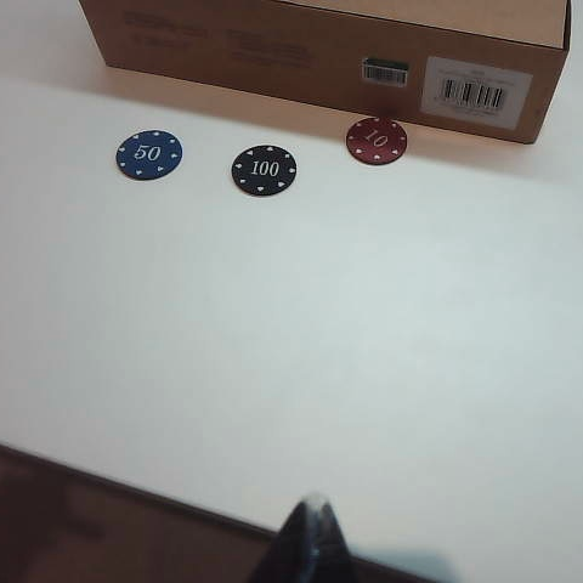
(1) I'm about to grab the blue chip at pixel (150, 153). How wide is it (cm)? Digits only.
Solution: 4
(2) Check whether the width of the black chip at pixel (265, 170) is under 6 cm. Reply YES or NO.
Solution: YES
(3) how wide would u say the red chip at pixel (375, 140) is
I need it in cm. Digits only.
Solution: 4
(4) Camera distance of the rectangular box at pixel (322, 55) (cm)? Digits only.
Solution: 33
